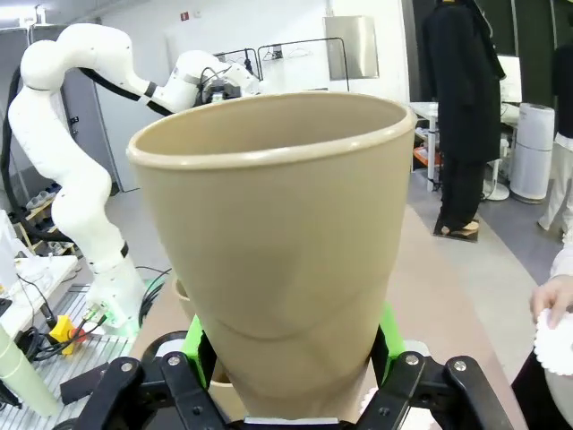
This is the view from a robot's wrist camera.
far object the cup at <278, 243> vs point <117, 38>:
point <117, 38>
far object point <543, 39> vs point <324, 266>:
point <543, 39>
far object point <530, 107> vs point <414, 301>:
point <530, 107>
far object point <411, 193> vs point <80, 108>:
point <80, 108>
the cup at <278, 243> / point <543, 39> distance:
4.98 m
